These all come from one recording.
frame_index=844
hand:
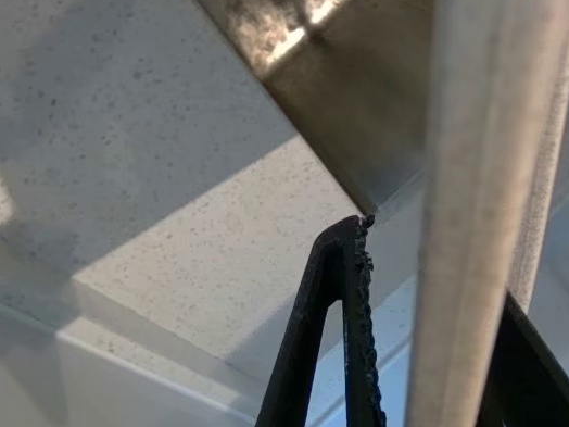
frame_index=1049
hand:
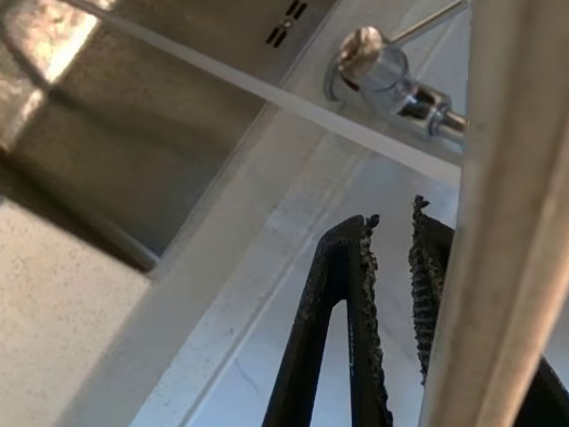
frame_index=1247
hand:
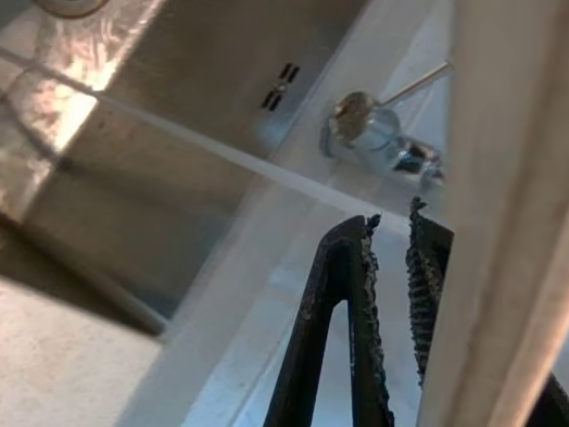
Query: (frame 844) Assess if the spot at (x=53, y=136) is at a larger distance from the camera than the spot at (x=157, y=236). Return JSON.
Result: {"value": false}
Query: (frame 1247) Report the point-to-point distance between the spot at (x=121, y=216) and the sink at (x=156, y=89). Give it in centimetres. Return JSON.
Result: {"value_cm": 13.3}
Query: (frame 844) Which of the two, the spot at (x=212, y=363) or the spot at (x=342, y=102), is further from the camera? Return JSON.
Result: {"value": "spot at (x=342, y=102)"}
